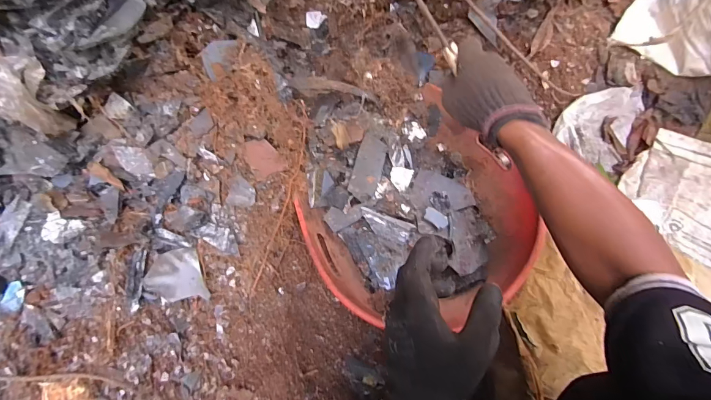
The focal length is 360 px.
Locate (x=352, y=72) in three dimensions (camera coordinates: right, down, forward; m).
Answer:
(-0.005, -0.235, 0.664)

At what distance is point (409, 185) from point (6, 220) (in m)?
0.65

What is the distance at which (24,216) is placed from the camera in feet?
1.81

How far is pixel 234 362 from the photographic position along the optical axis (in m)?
0.56

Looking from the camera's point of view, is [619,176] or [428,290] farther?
[619,176]

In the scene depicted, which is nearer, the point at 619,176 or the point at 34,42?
the point at 34,42

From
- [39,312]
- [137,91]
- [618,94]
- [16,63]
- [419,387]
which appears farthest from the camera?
[618,94]

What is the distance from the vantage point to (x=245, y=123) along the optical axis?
1.959 ft

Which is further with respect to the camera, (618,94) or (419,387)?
(618,94)

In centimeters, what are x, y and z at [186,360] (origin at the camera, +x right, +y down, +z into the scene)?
(-25.8, 24.6, 55.2)

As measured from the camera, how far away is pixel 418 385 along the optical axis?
0.29 m

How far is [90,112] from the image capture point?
0.56 metres

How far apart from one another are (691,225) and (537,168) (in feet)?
1.81

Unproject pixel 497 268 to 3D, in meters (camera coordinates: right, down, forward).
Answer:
(0.236, 0.115, 0.601)

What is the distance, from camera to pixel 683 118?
0.74 m

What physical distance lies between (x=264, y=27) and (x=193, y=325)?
0.55 meters

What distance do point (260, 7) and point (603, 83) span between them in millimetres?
694

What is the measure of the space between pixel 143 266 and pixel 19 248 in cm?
19.6

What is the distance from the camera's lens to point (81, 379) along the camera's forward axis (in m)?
0.51

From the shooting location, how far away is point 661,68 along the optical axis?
0.74 meters

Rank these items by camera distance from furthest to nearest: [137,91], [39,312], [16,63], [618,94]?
[618,94], [137,91], [39,312], [16,63]

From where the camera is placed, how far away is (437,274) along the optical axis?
0.64 metres

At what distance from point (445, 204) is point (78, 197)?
59.3 cm
